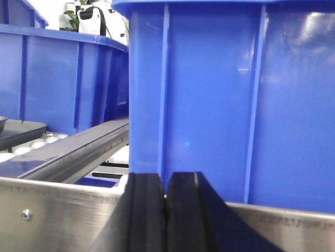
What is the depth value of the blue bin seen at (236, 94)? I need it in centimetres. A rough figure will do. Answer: The depth is 21 centimetres.
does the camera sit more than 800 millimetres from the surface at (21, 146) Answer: no
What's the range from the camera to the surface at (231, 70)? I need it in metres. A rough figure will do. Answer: It's 0.21 metres away.
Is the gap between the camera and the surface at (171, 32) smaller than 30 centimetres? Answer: yes
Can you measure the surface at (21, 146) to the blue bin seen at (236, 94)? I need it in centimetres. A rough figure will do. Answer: 35 centimetres
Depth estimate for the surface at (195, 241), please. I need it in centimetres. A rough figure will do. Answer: It's roughly 8 centimetres from the lens.
